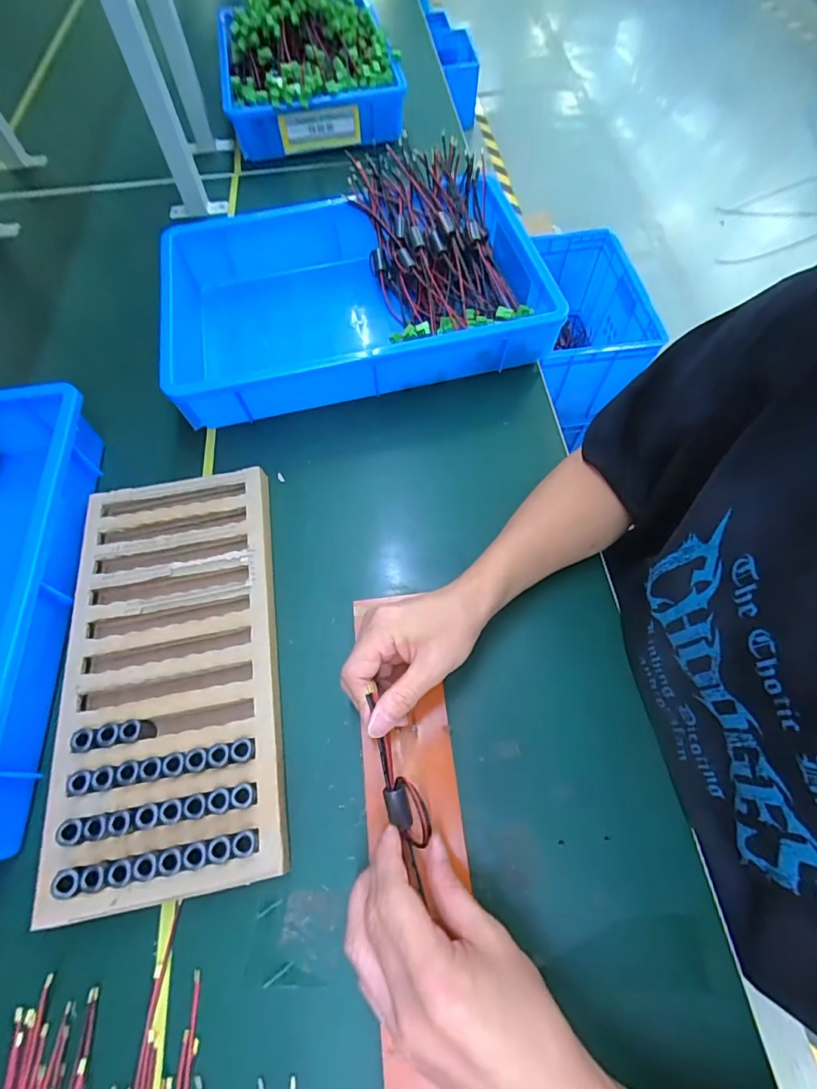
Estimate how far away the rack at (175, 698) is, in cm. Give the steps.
Edges: (137, 488), (158, 905)
Real size ~ 36.9 cm
Size in pixels = sqrt((158 - 137)**2 + (905 - 488)**2) = 418 px
Focal length ~ 470 px
Depth = focal length * real size / size in pixels = 470 * 36.9 / 418 = 41.5 cm
